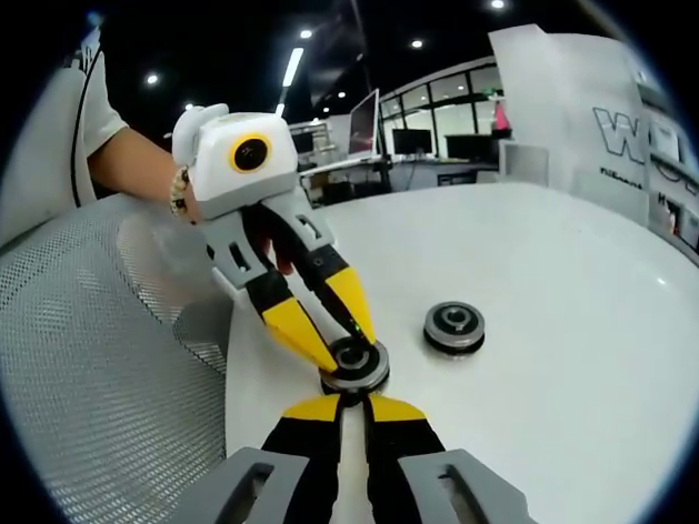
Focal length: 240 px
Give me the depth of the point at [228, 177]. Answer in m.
0.112 m.

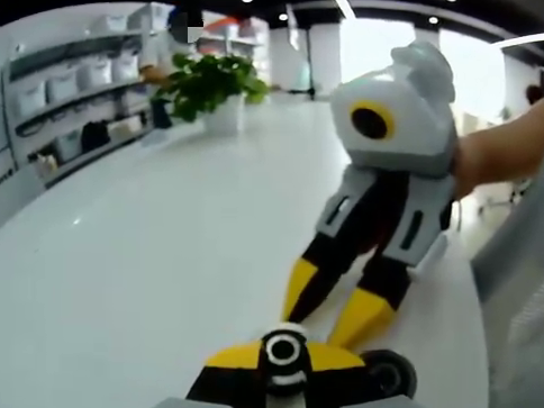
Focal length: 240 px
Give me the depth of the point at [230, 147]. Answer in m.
0.594 m.

